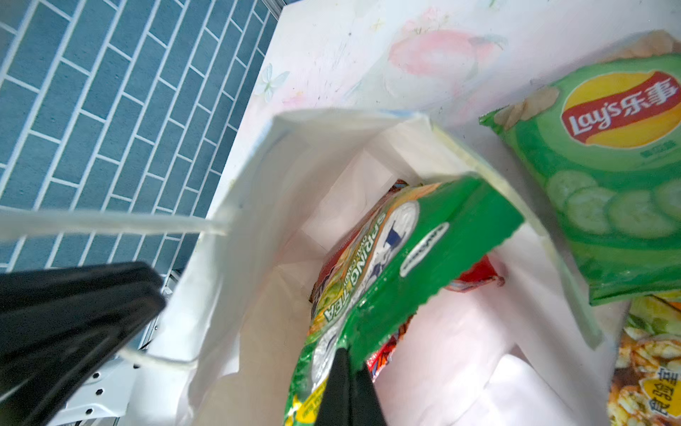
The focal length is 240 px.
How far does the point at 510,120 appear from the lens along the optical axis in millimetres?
265

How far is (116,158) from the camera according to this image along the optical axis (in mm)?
486

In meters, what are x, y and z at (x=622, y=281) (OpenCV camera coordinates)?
(0.211, 0.043, 0.180)

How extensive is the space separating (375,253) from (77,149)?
2.025 ft

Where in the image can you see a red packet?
(475, 274)

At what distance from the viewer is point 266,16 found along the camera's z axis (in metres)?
0.657

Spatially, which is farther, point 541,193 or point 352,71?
point 352,71

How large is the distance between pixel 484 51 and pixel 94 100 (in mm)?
671

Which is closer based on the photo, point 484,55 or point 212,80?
point 484,55

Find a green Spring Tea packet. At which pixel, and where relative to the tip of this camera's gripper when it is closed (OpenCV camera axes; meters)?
[405,258], offset (0.022, -0.038, -0.006)

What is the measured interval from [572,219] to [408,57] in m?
0.342

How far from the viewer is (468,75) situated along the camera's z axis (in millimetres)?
348

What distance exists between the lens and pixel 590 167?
0.208m

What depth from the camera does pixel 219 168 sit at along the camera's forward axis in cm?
65.6

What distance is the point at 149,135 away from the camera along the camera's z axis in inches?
20.40

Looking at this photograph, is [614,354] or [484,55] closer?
[614,354]

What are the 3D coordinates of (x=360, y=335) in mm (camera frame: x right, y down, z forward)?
(6, 38, 84)

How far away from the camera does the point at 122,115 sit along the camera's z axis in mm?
476

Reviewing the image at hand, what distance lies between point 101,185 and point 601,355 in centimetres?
78.7
